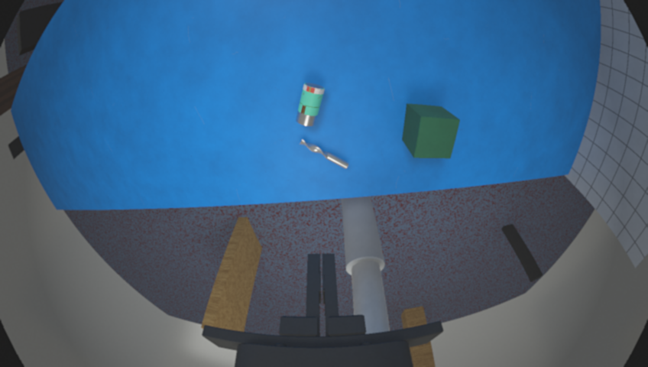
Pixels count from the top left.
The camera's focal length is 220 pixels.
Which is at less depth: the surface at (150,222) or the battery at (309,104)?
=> the battery at (309,104)
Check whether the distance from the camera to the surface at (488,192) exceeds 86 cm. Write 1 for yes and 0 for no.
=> 1
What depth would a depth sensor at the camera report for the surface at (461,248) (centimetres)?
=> ~177.0 cm
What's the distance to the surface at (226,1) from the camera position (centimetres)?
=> ~18.6 cm
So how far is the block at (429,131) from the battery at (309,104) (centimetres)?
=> ~14.7 cm
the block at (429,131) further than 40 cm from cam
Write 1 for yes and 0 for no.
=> 0
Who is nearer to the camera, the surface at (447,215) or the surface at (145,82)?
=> the surface at (145,82)
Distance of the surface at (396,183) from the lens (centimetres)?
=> ~34.9 cm
